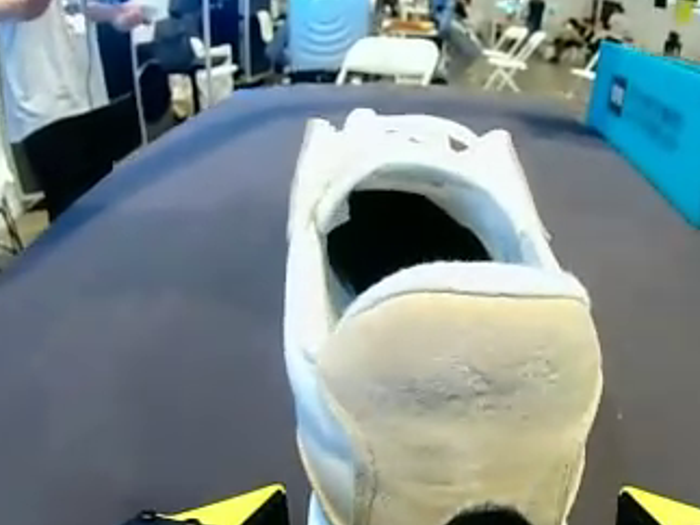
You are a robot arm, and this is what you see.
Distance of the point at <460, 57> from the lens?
That's 347.6 centimeters.
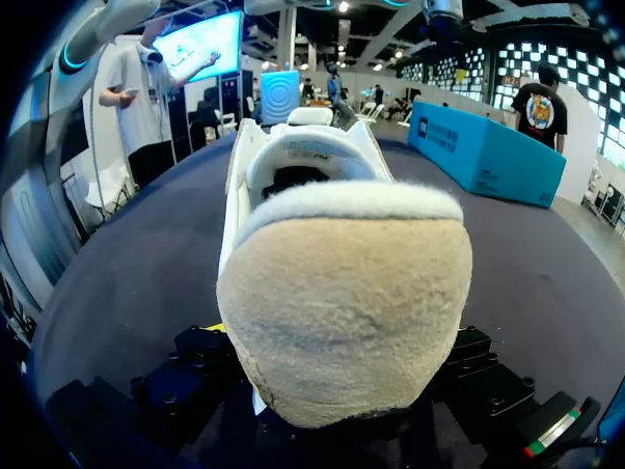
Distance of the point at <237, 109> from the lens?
That's 404.7 centimeters.
